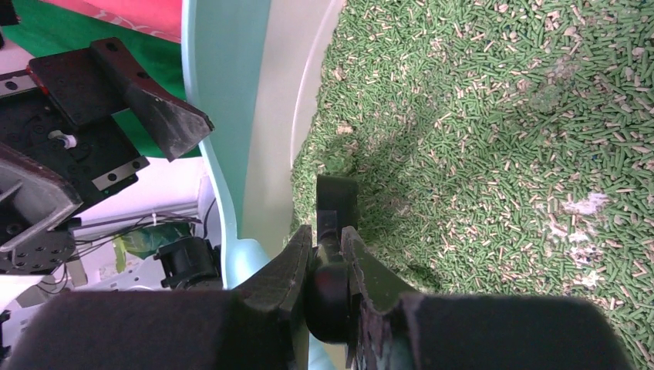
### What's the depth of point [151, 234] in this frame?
By my estimate, point [151, 234] is 86 cm from the camera.

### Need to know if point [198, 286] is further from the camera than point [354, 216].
Yes

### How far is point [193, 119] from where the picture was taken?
In this image, the depth of point [193, 119] is roughly 22 cm.

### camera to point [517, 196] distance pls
Along the camera's viewing axis, point [517, 196] is 20 cm out.

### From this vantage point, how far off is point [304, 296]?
From the viewpoint of this photo, point [304, 296] is 9 cm away.

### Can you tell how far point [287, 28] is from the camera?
Measured from the camera, point [287, 28] is 26 cm away.

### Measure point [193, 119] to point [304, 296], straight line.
Between point [193, 119] and point [304, 296], the distance is 17 cm.

